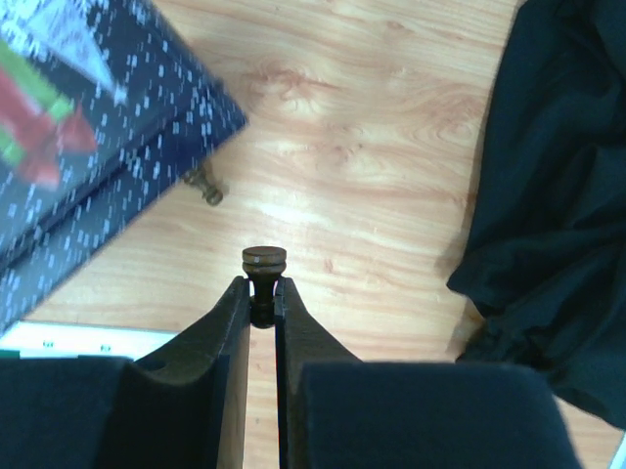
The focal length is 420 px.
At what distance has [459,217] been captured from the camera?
0.991 ft

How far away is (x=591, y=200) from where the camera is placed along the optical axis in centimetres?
24.7

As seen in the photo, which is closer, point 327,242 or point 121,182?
point 121,182

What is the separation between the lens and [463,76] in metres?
0.274

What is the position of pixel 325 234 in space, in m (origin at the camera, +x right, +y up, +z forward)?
(0.008, 0.000, 0.286)

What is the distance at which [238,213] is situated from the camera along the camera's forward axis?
0.887 feet

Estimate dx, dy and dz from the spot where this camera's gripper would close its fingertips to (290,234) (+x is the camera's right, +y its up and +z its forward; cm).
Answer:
(0.1, 1.8, 13.3)

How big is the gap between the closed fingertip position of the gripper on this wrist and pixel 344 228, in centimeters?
14.6

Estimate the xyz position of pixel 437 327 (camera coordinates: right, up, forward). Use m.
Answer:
(0.093, -0.071, 0.325)

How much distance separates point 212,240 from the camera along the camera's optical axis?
0.892 feet

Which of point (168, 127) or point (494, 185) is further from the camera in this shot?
point (494, 185)

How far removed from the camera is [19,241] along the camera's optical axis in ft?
0.294

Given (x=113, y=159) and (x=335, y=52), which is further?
(x=335, y=52)

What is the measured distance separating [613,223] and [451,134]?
105 mm

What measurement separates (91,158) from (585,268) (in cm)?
25.4

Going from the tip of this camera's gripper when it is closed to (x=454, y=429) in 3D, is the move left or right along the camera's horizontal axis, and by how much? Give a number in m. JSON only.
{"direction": "right", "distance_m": 0.027}

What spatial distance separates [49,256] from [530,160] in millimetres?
276

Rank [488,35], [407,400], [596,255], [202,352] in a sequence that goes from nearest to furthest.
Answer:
[407,400] < [202,352] < [596,255] < [488,35]

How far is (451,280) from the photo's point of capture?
30.0cm

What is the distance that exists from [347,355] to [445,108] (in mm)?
235

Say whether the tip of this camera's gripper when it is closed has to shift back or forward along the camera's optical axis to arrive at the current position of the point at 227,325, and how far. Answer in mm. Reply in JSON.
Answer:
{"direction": "back", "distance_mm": 55}

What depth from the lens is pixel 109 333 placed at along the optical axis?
274 millimetres

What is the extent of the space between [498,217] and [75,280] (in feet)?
0.923

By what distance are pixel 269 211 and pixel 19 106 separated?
19.4 cm

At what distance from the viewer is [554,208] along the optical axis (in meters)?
0.273

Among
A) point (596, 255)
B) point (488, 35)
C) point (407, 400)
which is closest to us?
point (407, 400)

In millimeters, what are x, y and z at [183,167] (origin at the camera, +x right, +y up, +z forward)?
(-30, 15, 94)
